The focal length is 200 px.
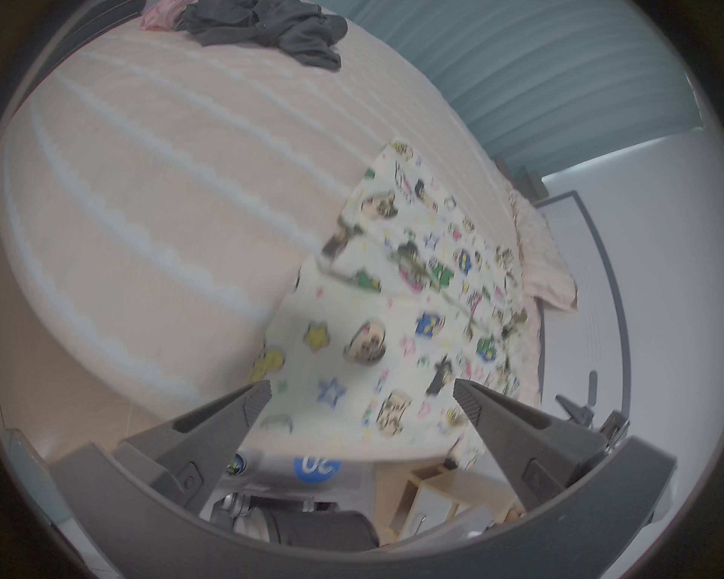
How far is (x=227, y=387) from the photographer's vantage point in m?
0.11

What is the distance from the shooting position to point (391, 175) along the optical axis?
0.830 feet

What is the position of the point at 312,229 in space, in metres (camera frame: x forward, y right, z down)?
(0.173, -0.045, -0.055)

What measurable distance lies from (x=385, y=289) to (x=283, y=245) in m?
0.10

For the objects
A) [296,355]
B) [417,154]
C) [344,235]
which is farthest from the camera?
[417,154]

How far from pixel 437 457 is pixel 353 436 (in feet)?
0.64

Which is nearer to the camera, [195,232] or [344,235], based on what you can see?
[195,232]

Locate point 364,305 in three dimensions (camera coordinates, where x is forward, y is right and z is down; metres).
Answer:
(0.186, 0.003, 0.015)

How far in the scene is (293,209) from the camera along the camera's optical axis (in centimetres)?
16.6

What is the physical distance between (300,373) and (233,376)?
0.166ft

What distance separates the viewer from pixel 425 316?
0.739 ft

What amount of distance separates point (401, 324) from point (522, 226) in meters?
0.96

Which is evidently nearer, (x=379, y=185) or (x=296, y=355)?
(x=296, y=355)

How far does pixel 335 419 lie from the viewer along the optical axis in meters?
0.15

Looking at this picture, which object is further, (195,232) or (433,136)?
(433,136)

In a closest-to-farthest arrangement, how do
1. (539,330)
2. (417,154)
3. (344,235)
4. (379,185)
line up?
(344,235), (379,185), (417,154), (539,330)

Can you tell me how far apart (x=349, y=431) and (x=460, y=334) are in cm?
20.4

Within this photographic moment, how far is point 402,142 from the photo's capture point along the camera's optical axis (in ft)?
1.00

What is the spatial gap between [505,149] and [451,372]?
1786 mm

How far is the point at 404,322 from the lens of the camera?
0.691 ft

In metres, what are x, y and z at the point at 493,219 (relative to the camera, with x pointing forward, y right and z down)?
(0.534, 0.424, -0.224)

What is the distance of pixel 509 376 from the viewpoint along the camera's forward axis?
37.7 cm

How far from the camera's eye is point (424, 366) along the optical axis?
214 mm
